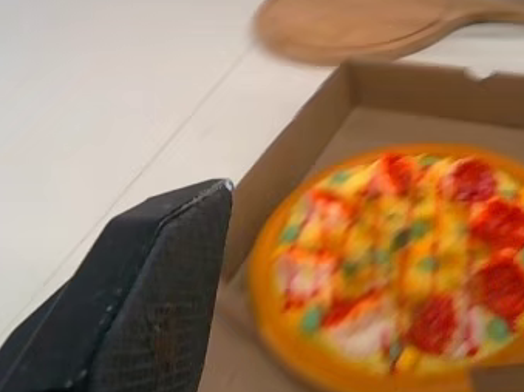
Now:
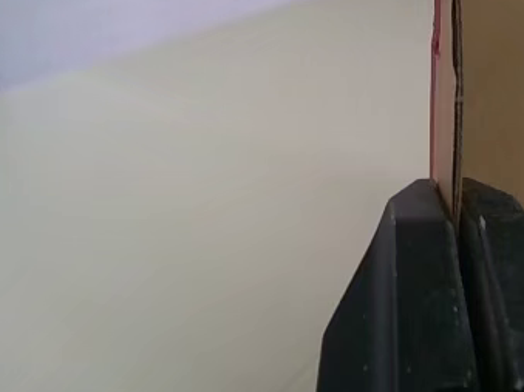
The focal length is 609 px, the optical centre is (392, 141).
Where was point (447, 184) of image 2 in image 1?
on the gripper
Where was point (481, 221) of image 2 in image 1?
on the gripper
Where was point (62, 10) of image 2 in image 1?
out of view
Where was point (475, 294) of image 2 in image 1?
on the gripper
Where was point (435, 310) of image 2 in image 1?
on the gripper
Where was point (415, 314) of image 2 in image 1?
on the gripper
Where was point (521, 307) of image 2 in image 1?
on the gripper
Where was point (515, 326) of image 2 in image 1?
on the gripper
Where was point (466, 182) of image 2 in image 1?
on the gripper
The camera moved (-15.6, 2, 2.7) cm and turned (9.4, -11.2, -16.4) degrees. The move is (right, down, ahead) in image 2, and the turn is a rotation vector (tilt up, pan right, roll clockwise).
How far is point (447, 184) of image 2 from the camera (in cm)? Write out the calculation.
Same point in image 1: it moves with the camera, so can't triangulate
Depth ≈ 8.3 cm
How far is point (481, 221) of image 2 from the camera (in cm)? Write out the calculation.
Same point in image 1: it moves with the camera, so can't triangulate
Depth ≈ 7.6 cm
